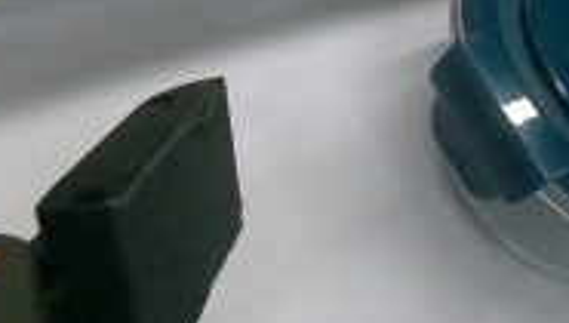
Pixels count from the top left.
The depth of the spot at <96, 259> is 78 mm.
The Euclidean distance from the spot at <176, 250> to the spot at <96, 259> measures 14 mm.
Relative to the camera, the spot at <361, 275> sits at a depth of 219 mm.
The distance from the camera to the spot at <53, 53> comes out to 240 mm.
In this image, the depth of the spot at <450, 306> is roughly 218 mm.
